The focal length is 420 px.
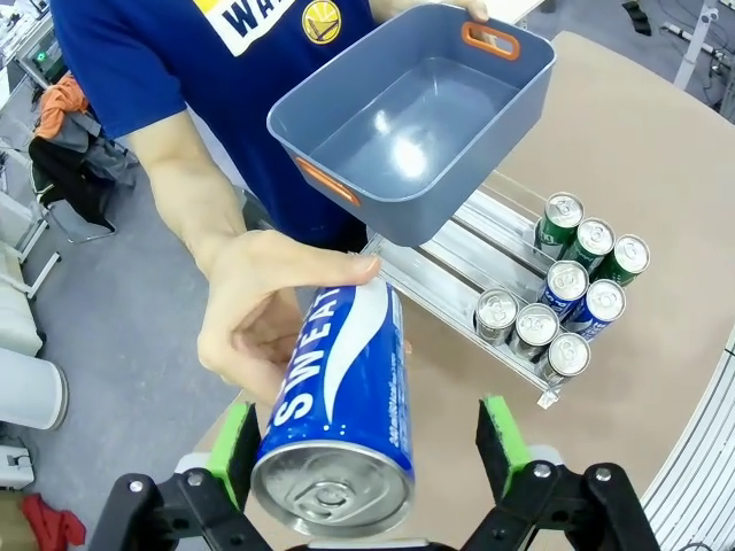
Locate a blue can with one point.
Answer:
(339, 419)

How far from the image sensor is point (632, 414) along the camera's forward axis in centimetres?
49.9

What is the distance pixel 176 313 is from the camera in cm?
175.9

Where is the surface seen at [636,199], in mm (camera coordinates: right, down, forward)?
(465, -138, 604)

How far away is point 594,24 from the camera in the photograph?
1.835 m

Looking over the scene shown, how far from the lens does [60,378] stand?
169.9 cm

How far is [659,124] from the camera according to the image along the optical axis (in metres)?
0.639

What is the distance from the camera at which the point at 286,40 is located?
0.439 m

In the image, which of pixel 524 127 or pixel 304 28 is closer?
pixel 524 127

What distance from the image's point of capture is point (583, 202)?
62.5 centimetres

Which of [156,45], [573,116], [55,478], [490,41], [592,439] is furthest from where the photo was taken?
[55,478]

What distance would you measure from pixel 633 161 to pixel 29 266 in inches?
127.69

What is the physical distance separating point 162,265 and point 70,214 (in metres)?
0.799

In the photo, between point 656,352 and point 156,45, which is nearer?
point 156,45

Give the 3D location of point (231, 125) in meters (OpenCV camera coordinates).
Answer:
(-0.180, -0.201, 0.499)

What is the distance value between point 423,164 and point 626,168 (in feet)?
1.485

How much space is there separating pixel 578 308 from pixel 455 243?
23.3cm

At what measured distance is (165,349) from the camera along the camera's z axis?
67.16 inches
